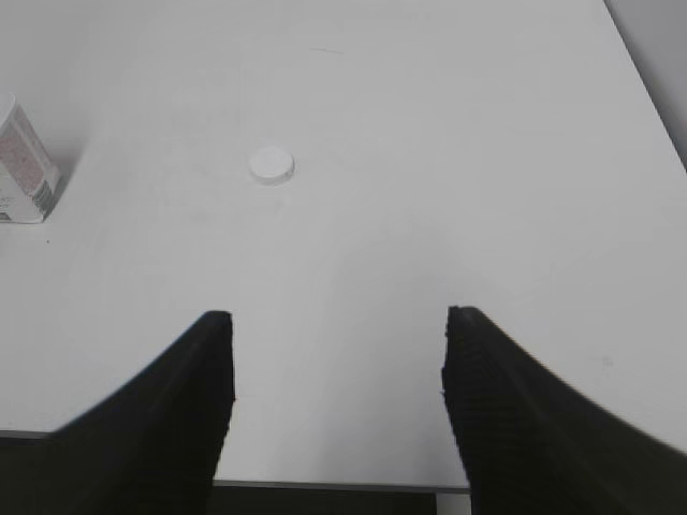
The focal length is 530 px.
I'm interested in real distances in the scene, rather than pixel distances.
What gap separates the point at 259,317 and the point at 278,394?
0.060 m

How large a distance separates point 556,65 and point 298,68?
10.72 inches

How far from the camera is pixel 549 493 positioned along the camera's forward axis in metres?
0.068

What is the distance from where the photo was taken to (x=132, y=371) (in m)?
0.355

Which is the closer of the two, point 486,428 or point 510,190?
point 486,428

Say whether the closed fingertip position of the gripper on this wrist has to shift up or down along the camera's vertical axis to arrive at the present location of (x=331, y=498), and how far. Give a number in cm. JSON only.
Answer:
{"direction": "down", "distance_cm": 13.5}

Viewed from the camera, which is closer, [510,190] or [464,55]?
[510,190]

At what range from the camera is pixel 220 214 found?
0.437 m

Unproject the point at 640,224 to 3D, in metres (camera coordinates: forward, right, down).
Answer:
(0.433, 0.240, -0.011)

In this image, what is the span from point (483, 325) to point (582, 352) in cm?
29.9

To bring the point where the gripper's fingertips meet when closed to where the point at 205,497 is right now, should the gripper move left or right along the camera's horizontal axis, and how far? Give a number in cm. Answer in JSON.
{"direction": "left", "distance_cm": 2.6}

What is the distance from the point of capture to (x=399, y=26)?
0.605 m

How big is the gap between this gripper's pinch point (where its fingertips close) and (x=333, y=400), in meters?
0.238

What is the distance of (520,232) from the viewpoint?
428mm

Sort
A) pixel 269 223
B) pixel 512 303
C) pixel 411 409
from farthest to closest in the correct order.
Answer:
pixel 269 223 > pixel 512 303 > pixel 411 409

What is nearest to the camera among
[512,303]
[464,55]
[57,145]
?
[512,303]

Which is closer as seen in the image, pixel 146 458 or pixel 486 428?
pixel 146 458

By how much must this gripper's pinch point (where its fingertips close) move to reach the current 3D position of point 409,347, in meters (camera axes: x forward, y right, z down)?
(0.246, 0.045, 0.050)

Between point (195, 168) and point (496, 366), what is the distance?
0.418m

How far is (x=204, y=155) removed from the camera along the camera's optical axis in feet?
1.572

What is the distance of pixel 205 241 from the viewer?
420mm

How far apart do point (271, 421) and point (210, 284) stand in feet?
0.375

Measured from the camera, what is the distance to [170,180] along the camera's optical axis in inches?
18.07

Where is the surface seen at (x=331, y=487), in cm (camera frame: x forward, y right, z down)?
(32.3, -0.9, 15.2)

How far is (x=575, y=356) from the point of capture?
364 millimetres

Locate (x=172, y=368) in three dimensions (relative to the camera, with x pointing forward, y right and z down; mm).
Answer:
(90, -30, 22)

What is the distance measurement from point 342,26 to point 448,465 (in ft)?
1.567
